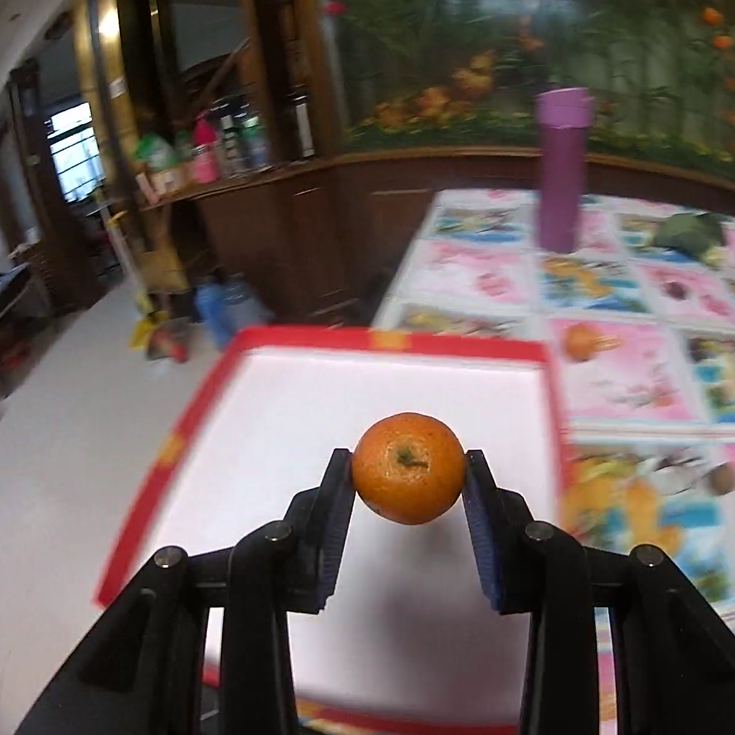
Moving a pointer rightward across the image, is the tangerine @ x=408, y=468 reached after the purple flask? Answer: no
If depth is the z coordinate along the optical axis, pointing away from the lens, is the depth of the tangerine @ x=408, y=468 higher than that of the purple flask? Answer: no
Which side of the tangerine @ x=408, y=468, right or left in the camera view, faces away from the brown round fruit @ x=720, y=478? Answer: left
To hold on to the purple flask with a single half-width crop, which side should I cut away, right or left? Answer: left
